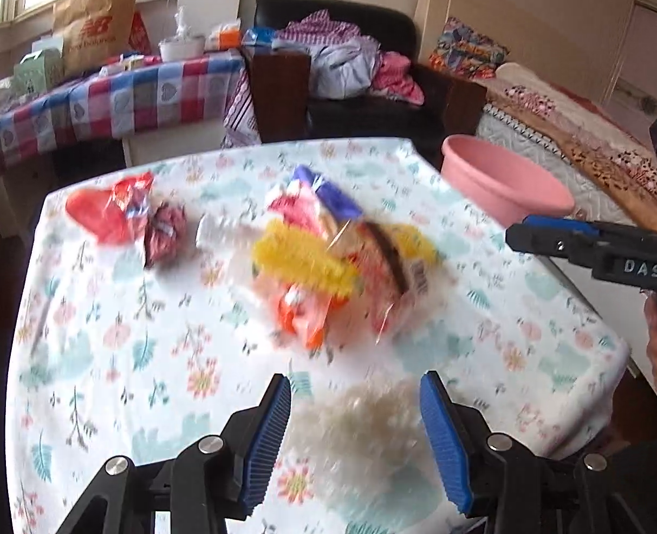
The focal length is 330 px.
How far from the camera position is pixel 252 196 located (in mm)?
351

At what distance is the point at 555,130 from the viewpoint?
3.290 feet

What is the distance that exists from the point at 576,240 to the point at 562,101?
153.6 cm

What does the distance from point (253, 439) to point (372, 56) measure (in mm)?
1350

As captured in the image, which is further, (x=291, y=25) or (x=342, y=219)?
(x=291, y=25)

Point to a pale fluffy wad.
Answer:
(369, 431)

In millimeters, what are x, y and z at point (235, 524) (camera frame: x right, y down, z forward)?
(-51, 127, 127)

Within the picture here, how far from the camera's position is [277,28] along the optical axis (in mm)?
1150

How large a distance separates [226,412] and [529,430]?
192 millimetres

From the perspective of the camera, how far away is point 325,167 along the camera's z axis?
1.378ft

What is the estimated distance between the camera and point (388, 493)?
145mm

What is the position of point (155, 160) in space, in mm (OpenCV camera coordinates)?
(-589, -371, 988)

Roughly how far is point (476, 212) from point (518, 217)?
64mm

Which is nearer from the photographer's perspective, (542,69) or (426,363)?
(426,363)

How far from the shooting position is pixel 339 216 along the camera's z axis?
312 mm

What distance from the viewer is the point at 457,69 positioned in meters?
1.41

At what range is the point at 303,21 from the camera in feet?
3.79

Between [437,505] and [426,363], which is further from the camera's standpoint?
[426,363]
